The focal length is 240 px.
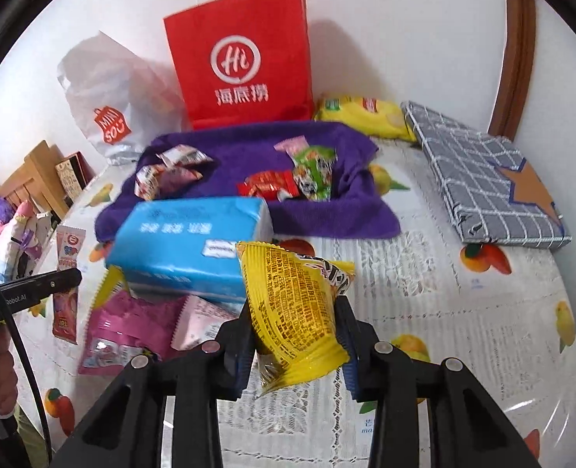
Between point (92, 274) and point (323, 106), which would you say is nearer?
point (92, 274)

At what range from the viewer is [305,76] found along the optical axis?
1.026 feet

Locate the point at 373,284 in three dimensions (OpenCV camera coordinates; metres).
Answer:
(0.080, 0.047, 0.210)

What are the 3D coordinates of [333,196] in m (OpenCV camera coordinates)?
(0.053, -0.044, 0.277)

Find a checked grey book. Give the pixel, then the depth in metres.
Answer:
[483, 175], 0.277 metres

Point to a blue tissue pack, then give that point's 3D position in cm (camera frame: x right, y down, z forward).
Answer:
(193, 241), at (-7.7, 0.6, 18.5)

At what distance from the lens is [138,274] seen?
0.604 feet

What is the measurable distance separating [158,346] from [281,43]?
399 mm

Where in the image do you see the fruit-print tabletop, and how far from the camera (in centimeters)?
[468, 311], 17.3 centimeters

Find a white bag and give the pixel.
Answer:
(109, 101)

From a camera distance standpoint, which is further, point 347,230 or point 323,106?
point 323,106

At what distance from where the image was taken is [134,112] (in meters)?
0.339

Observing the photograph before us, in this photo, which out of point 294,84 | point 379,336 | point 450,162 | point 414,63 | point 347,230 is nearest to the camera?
point 379,336

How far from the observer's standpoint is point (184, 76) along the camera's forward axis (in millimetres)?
326

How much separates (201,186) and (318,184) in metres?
0.172

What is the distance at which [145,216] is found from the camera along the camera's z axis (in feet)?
0.695

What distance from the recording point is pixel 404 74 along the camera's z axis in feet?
1.238

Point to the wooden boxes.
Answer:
[39, 175]

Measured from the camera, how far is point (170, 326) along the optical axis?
0.175m

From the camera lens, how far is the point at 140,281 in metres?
0.194

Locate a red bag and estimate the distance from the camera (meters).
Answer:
(240, 60), 0.301 meters

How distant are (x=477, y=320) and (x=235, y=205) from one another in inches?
10.05

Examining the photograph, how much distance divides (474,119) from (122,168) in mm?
830
